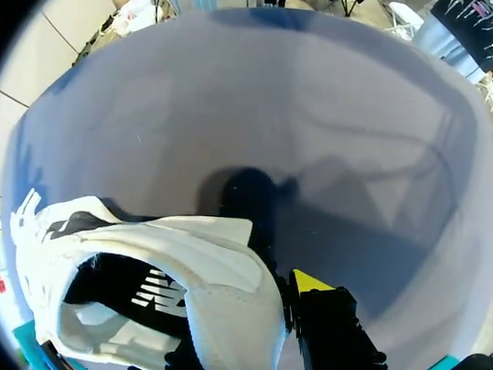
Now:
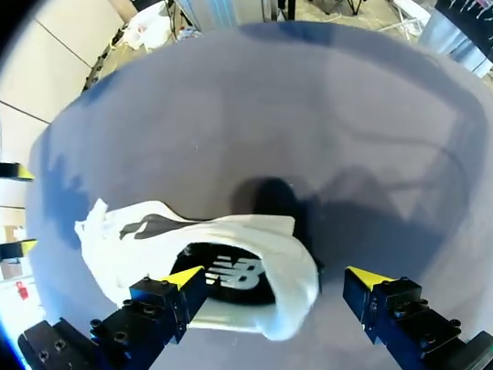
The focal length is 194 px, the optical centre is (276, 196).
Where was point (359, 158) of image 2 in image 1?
[332, 152]
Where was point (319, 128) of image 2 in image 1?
[286, 117]
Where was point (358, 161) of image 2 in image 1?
[330, 155]
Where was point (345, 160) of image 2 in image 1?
[315, 154]
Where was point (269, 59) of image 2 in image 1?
[238, 43]
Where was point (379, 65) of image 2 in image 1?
[360, 54]
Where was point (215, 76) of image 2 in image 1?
[179, 61]
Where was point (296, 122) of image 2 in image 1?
[260, 109]
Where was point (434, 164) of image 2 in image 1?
[419, 162]
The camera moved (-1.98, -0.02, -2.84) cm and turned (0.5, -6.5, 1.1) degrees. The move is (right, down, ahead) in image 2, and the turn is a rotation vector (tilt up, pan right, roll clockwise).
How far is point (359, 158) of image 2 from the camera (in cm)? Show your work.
Match in image 1: (332, 152)
Lens distortion: too large to triangulate
Depth ≈ 20.2 cm
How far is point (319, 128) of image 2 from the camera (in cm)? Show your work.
Match in image 1: (286, 117)
Lens distortion: too large to triangulate
Depth ≈ 20.5 cm
